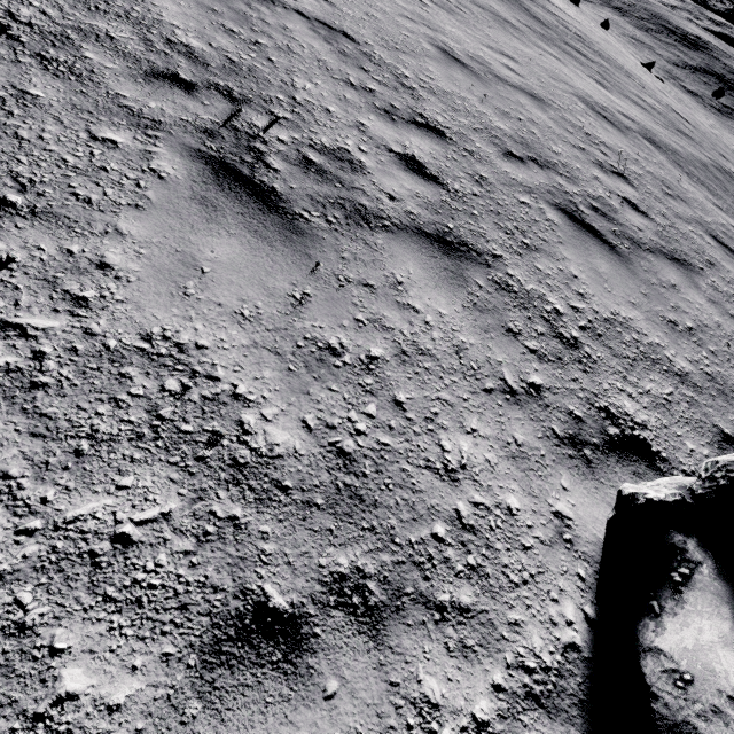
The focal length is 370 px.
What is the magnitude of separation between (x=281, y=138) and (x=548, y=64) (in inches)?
391

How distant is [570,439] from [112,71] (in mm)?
4536

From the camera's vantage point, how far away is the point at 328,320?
241cm

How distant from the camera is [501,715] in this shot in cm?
158

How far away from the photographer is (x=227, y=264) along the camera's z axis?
2359mm

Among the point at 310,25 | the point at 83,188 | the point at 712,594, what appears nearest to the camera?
the point at 712,594

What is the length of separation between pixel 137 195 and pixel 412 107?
3760 mm

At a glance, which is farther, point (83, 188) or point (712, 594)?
point (83, 188)

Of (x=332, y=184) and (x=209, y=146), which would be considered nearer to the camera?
(x=209, y=146)

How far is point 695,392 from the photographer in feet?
11.6

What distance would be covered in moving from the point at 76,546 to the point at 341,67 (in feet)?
17.8

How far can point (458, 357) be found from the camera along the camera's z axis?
2.66 meters

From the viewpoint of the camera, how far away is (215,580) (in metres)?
1.49

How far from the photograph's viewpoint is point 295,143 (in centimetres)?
332

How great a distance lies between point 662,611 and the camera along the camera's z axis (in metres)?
1.74

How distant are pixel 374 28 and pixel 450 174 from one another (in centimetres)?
362

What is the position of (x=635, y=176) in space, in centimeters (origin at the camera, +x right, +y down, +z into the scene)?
(492, -349, 671)

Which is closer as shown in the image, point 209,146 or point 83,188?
point 83,188

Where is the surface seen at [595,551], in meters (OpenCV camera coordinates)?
(1.37, 1.10, 2.20)

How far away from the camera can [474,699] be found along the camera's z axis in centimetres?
158

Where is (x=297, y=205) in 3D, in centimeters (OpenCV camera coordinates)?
(-55, -127, 289)

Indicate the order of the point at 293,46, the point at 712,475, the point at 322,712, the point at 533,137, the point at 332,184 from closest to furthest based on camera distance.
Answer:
the point at 322,712 < the point at 712,475 < the point at 332,184 < the point at 293,46 < the point at 533,137

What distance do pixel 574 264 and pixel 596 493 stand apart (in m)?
2.63
